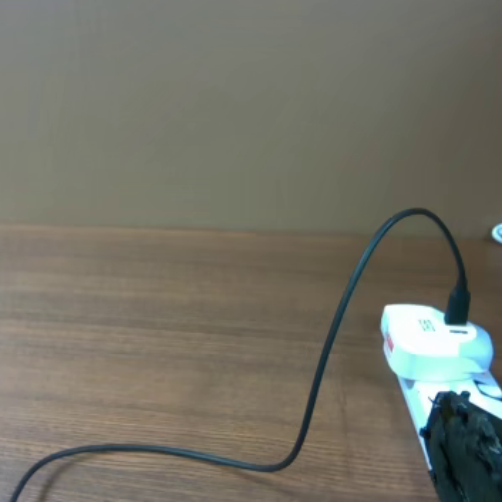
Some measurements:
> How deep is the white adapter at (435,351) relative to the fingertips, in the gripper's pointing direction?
Approx. 190mm.
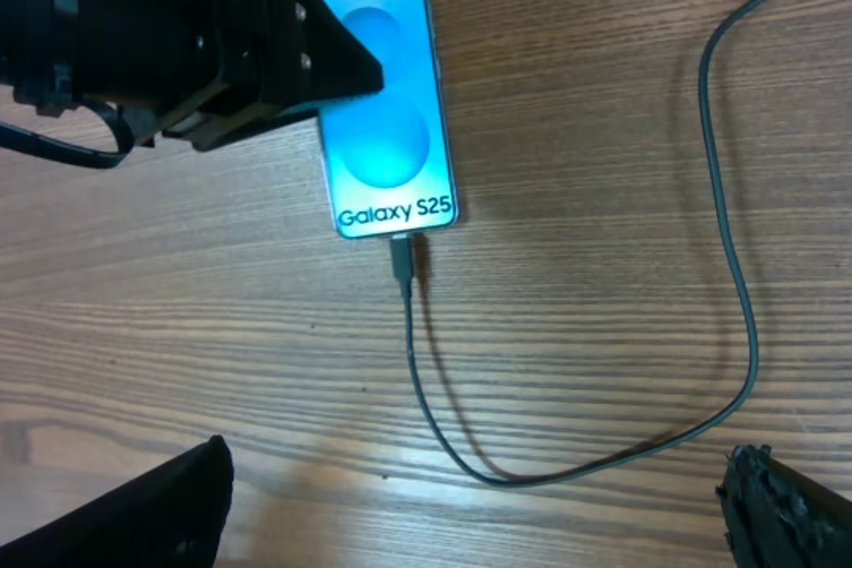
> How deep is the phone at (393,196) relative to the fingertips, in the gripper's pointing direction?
Approx. 212mm.
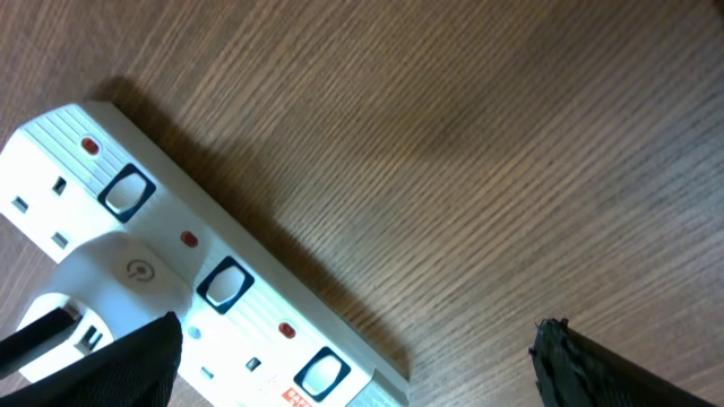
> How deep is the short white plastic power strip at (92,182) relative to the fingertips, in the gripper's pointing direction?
Approx. 65mm.
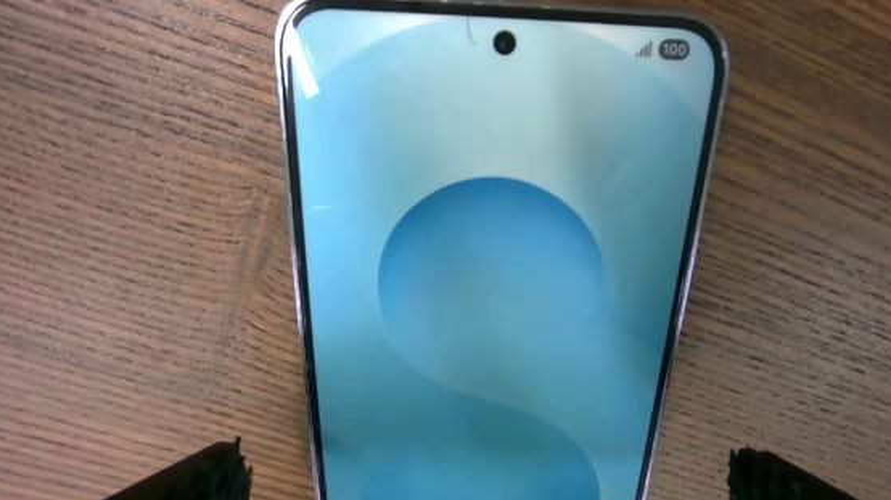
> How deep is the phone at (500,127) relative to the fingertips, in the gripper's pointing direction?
Approx. 19mm.
